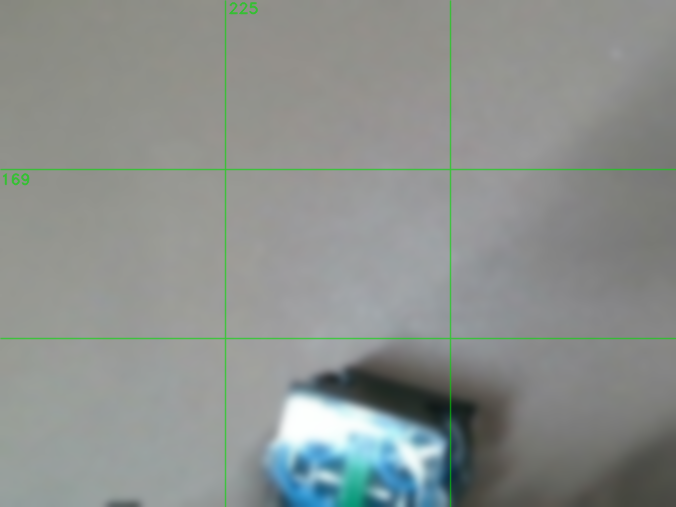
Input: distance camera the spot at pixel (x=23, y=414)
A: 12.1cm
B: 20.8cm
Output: B
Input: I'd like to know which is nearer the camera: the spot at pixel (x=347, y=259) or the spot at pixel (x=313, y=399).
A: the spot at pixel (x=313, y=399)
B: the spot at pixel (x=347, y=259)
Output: A
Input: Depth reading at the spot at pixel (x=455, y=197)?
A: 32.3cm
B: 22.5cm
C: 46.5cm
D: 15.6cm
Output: D
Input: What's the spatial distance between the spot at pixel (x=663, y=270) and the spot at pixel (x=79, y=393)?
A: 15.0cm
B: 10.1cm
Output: A
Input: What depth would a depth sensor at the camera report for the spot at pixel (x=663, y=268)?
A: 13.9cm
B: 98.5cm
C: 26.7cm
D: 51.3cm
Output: A
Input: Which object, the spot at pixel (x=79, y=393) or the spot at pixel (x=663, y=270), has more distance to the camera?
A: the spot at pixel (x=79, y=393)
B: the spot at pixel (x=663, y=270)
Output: A
